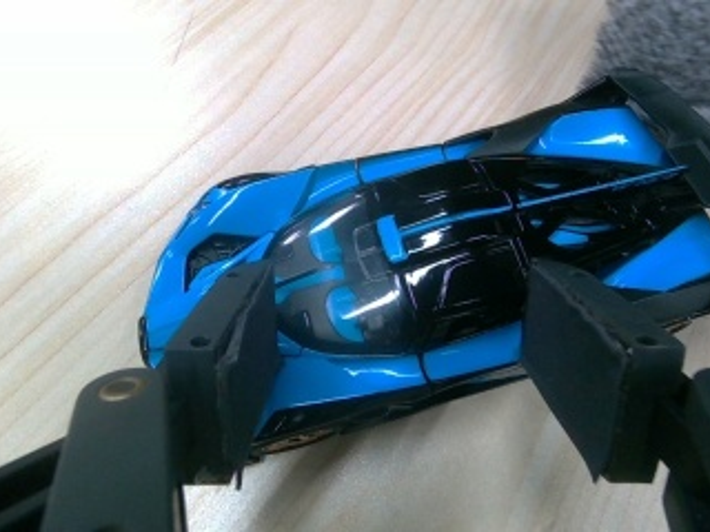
**Question:** Distance of the point at column 495, row 397 from the lens?
**Answer:** It's 4.8 inches away.

**Question:** What distance separates the point at column 9, row 313 from the point at column 289, row 149?
**Answer:** Just about 3.7 inches.

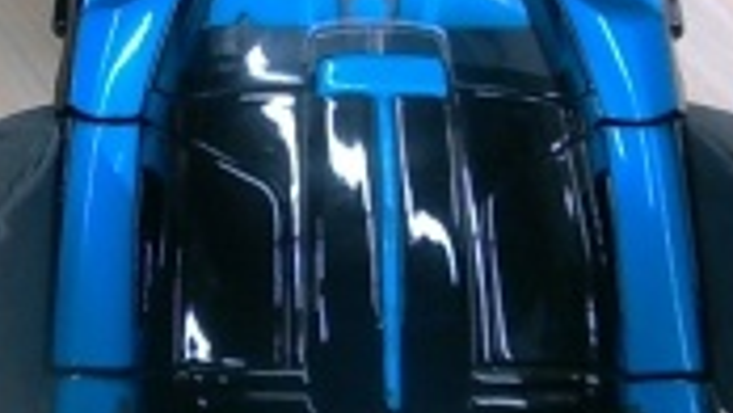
**Question:** Distance of the point at column 157, row 343 from the lens?
**Answer:** It's 3.2 inches away.

**Question:** What distance separates the point at column 520, row 292 from the point at column 296, row 77?
**Answer:** Just about 1.1 inches.

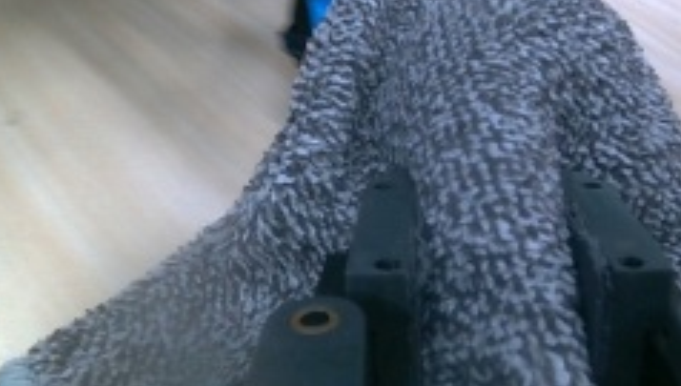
**Question:** Distance of the point at column 507, row 84 from the lens?
**Answer:** It's 3.6 inches away.

**Question:** What distance separates the point at column 210, row 244 from the point at column 164, row 115?
**Answer:** Just about 4.3 inches.

